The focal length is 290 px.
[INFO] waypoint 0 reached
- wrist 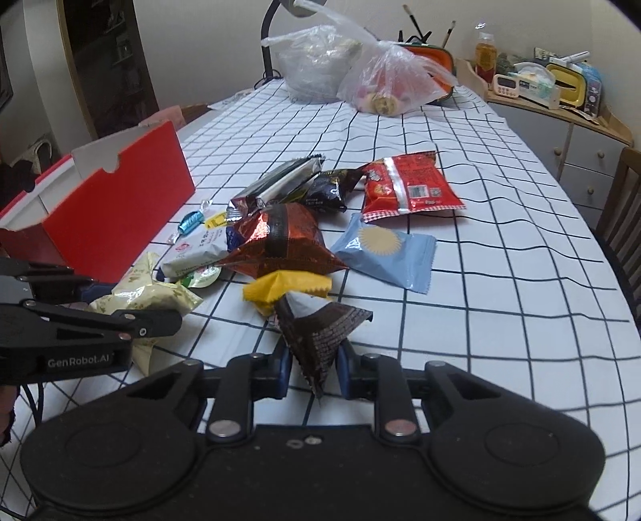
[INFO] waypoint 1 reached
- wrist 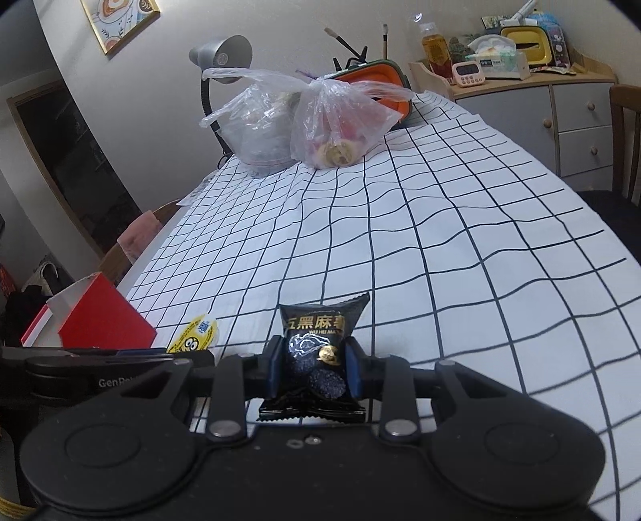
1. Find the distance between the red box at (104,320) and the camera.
About 0.270 m.
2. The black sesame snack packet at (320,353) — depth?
About 0.124 m.
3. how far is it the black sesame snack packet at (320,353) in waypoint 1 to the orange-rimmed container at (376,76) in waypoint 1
About 0.529 m.
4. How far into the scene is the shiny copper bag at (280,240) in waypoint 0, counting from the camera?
About 0.200 m.
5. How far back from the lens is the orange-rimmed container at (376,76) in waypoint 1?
About 0.456 m.
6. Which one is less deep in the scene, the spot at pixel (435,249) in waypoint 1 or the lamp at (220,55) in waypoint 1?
The spot at pixel (435,249) in waypoint 1.
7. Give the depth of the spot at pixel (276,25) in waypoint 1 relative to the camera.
About 0.701 m.
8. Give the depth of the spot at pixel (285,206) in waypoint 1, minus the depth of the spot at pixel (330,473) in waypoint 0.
0.407 m.
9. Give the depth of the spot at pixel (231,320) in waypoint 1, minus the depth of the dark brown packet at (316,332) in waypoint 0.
0.168 m.
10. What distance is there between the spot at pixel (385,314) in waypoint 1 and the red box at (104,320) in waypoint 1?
About 0.292 m.
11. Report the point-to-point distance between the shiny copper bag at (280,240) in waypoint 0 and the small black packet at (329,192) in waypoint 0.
About 0.100 m.
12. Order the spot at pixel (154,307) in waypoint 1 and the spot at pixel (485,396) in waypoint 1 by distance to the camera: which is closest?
The spot at pixel (485,396) in waypoint 1.
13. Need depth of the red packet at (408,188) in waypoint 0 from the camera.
About 0.272 m.
